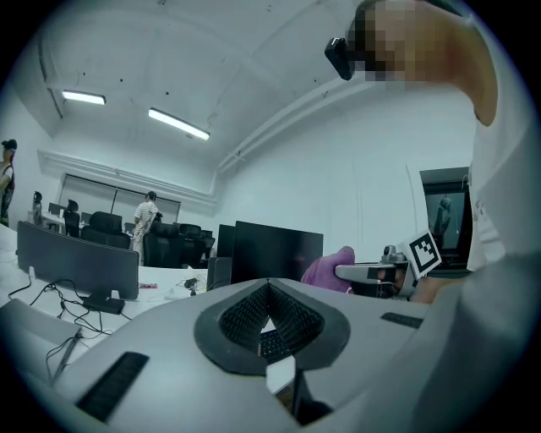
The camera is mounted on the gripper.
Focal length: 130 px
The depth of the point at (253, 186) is 2.65 metres.
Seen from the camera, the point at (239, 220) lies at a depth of 2.77 metres.
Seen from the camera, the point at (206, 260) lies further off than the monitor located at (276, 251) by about 1.39 metres.
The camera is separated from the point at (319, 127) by 1.64 metres.
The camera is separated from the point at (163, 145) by 2.64 metres.
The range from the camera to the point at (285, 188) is 1.94 metres.
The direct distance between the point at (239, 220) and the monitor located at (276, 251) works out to 2.25 metres.
